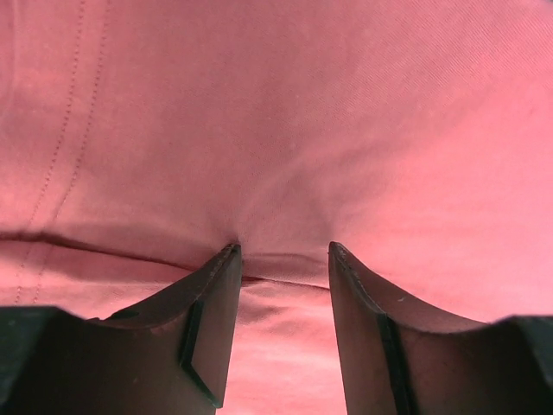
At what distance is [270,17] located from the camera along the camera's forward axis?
0.110 metres

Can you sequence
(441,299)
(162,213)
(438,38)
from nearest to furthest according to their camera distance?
(438,38), (162,213), (441,299)

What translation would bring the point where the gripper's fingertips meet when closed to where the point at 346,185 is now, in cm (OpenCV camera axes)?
(2.8, -2.9, 0.2)

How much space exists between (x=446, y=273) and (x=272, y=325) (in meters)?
0.098

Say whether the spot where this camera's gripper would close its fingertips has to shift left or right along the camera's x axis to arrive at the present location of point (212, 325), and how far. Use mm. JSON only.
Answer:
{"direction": "left", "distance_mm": 20}

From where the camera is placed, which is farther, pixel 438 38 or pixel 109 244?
pixel 109 244

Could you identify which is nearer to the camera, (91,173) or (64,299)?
(91,173)

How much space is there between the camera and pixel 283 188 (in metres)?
0.147

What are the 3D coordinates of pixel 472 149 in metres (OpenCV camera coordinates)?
(0.084, -0.026, 0.148)

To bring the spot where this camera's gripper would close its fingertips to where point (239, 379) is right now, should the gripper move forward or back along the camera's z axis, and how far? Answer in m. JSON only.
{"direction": "forward", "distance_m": 0.045}

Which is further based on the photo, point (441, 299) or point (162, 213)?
point (441, 299)

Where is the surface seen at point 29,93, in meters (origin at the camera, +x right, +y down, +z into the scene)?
(-0.086, -0.039, 0.114)

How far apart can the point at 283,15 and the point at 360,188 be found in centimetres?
7.8

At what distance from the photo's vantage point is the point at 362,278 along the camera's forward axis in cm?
10.1

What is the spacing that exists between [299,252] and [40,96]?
118 mm

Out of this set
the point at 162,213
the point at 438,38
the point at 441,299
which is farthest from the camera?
the point at 441,299

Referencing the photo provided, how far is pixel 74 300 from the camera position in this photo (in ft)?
0.501

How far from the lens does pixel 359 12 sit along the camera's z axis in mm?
113

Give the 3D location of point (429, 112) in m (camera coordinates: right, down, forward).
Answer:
(0.060, -0.039, 0.137)

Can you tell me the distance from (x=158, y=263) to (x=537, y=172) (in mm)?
181

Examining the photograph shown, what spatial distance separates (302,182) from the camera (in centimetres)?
14.7

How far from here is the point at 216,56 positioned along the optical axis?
0.118m

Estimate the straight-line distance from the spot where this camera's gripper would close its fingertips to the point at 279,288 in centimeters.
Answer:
2.7

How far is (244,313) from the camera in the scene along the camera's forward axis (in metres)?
0.172

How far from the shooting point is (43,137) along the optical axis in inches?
4.79

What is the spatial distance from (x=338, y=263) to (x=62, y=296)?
0.407 ft

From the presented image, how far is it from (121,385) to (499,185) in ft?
0.564
